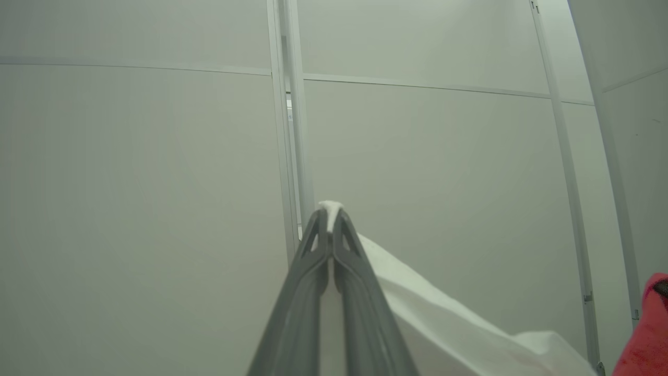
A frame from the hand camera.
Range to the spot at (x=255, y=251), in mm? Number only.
592
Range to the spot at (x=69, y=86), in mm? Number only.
496
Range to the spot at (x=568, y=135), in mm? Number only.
873
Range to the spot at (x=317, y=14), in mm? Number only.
691
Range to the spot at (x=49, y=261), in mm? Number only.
456
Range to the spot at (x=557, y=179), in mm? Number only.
901
